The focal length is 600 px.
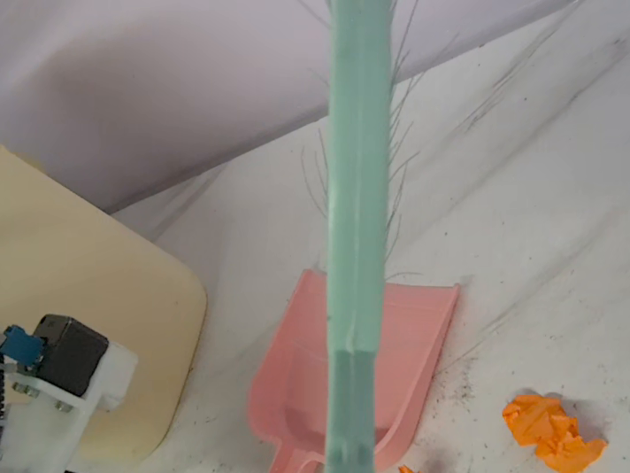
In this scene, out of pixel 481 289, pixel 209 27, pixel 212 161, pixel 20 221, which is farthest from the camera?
pixel 212 161

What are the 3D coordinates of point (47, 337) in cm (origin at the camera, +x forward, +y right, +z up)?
(29.8, -13.1, -4.7)

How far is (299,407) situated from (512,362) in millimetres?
163

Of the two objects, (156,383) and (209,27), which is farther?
(209,27)

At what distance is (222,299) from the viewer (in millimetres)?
558

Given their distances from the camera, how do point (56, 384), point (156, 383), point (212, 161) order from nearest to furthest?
point (56, 384) < point (156, 383) < point (212, 161)

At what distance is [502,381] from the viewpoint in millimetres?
338

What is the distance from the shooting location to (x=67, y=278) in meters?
0.465

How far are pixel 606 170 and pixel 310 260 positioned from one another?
23.7cm

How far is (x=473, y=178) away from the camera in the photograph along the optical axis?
16.46 inches

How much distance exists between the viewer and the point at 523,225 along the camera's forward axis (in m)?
0.374

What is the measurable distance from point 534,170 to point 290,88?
0.930 ft

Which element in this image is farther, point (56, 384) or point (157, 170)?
point (157, 170)

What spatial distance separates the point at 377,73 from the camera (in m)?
0.096

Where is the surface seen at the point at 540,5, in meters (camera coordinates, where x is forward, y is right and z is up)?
(0.455, 0.172, 0.163)

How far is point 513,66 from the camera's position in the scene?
0.439m

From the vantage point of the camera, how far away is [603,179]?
0.351m

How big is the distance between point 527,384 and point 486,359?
1.21 inches

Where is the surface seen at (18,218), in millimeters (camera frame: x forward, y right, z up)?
(444, -214, 11)

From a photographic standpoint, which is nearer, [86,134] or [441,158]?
[441,158]

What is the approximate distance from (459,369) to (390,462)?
67mm

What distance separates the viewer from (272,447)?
0.434 meters

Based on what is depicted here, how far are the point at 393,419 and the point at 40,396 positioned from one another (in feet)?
0.665
